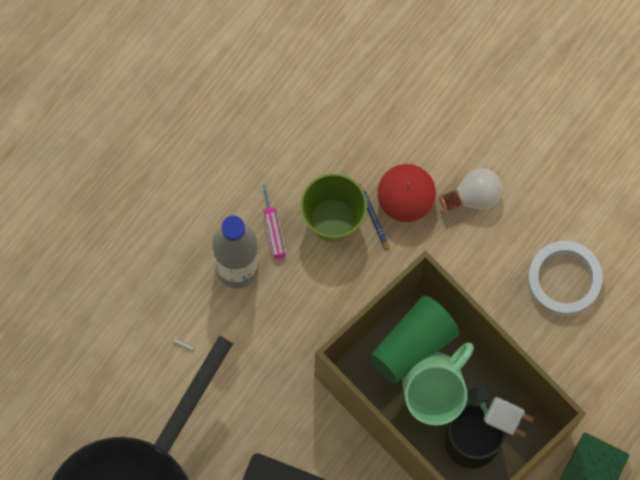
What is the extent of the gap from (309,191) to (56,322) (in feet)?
1.29

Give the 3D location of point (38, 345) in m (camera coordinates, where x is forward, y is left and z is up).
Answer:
(3.167, 0.388, -0.145)

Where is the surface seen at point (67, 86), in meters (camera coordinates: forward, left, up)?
(3.257, 0.358, 0.217)

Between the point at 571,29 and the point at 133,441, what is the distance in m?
0.87

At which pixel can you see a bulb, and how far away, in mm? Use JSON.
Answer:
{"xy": [474, 191], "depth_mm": 3173}

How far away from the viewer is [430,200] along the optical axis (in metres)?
3.17

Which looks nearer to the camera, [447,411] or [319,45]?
[447,411]

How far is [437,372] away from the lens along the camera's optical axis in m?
3.06

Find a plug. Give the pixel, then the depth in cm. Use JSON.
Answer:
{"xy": [506, 417], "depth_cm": 302.2}

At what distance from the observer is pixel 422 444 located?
3.14m

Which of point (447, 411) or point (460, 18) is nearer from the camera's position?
point (447, 411)

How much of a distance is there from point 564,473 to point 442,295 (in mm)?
291

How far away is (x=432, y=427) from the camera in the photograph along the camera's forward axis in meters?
3.14

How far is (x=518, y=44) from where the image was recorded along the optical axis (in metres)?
3.28

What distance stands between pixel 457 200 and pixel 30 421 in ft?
2.17

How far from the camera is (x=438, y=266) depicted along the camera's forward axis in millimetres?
3026

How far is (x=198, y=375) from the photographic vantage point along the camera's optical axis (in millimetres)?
3025

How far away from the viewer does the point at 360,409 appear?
3.05m

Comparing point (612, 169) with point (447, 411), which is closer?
point (447, 411)
